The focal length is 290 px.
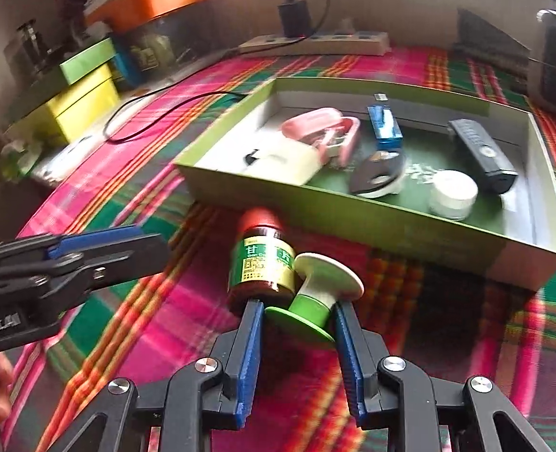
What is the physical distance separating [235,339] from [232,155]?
17.8 cm

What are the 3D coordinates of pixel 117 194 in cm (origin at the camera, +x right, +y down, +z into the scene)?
(-15.7, -3.2, 25.5)

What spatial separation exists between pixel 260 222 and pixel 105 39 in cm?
54.1

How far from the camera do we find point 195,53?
0.56m

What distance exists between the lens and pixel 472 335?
110 mm

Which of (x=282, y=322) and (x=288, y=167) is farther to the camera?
(x=288, y=167)

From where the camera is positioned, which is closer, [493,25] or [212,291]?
[212,291]

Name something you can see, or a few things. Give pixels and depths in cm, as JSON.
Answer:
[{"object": "tray", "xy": [531, 266], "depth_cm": 10.2}, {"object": "bottle", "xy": [262, 261], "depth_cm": 13.0}, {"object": "green spool", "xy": [315, 299], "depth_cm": 11.7}]

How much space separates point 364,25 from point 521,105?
32.5cm

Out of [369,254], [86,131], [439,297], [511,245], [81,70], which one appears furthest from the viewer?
[86,131]

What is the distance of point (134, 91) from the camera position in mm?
510

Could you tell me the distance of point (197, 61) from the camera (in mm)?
560

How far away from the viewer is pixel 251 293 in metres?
0.12

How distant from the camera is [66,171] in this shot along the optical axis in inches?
13.43

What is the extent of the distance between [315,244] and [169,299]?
9.2 cm

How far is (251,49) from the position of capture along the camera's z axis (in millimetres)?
454

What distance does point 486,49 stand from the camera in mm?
322

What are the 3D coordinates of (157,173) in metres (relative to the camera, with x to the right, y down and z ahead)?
(-0.114, -0.050, 0.259)
